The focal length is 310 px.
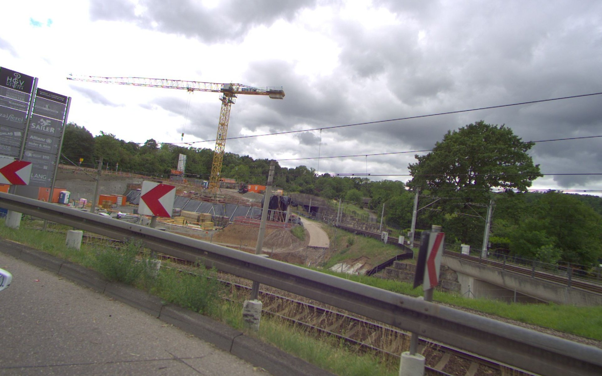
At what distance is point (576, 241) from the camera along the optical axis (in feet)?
159

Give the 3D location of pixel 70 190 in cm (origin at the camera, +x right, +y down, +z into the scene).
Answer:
(-4927, -118, 6578)

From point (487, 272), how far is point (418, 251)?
906 cm

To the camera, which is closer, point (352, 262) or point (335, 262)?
point (352, 262)

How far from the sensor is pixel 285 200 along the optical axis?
57.3 m

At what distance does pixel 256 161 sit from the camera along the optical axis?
1853 centimetres

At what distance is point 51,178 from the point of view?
7867 mm

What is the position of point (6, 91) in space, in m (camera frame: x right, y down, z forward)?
(-6.83, -2.32, 7.14)

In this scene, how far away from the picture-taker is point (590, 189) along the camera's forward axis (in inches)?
348

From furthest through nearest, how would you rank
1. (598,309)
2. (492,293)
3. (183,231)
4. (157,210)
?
(183,231)
(492,293)
(598,309)
(157,210)

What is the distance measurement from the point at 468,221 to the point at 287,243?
1129 inches

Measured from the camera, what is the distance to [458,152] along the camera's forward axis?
4219 cm

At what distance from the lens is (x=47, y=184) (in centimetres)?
772

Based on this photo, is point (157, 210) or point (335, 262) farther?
point (335, 262)

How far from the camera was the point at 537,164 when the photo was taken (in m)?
41.3

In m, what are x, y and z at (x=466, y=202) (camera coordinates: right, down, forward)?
(23.34, 0.80, 44.08)

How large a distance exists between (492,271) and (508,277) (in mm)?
1446

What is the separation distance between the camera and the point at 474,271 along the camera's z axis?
25438 mm

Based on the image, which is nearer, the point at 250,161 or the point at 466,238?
the point at 250,161

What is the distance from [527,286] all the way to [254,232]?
1382 inches

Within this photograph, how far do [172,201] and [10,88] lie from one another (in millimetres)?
5774

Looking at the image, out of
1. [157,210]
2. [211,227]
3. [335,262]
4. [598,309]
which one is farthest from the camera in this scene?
[211,227]

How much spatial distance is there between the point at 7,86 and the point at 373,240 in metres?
37.6
